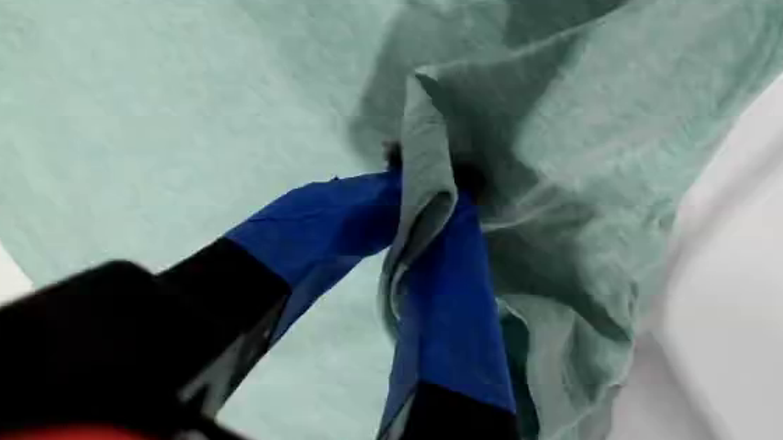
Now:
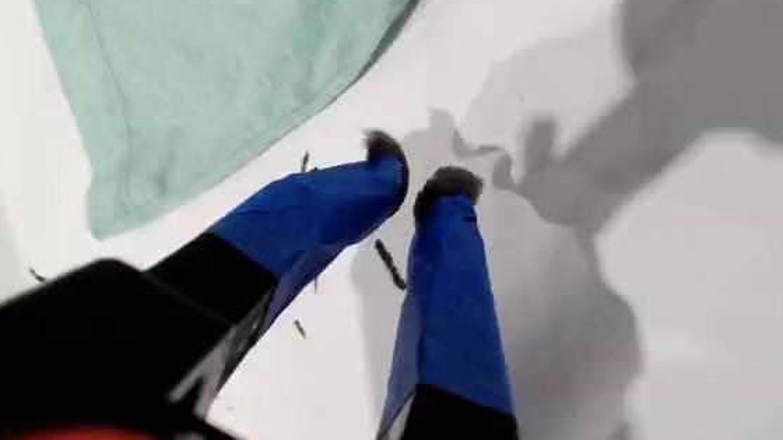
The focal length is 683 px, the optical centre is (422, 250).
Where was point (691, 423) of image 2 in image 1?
out of view
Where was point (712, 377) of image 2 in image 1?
out of view
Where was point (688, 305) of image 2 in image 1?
out of view
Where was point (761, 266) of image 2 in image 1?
out of view
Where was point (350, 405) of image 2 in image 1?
out of view
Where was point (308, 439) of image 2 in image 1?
out of view
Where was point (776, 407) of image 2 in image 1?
out of view
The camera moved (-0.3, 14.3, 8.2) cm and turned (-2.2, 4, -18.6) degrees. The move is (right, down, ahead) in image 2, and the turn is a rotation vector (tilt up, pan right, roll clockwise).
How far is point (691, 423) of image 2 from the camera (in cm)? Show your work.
In image 1: out of view, so can't triangulate
Depth ≈ 17.4 cm
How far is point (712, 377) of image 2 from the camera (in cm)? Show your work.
In image 1: out of view, so can't triangulate
Depth ≈ 16.9 cm
